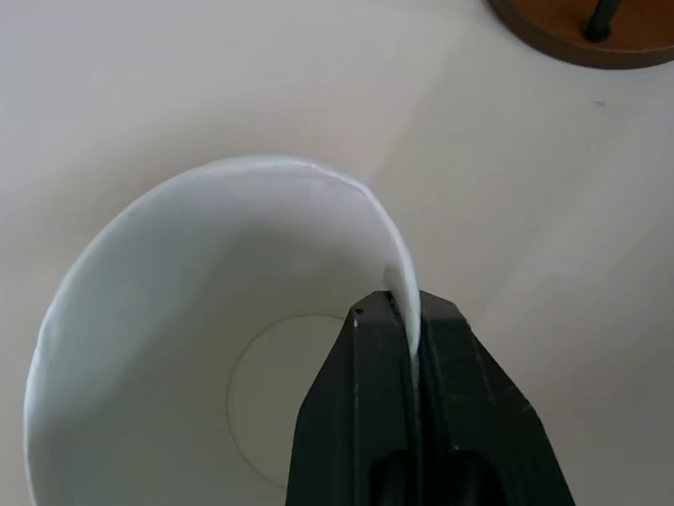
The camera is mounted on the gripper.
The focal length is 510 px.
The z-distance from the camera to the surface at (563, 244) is 18.1 cm.
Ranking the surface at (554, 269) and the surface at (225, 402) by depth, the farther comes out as the surface at (554, 269).
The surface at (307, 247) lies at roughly 10.7 cm from the camera.
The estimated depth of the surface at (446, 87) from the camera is 20.0 cm.
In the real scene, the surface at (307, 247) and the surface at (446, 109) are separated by 11.8 cm, point to point.
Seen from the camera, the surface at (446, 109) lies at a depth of 19.9 cm.
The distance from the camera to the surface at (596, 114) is 19.0 cm.
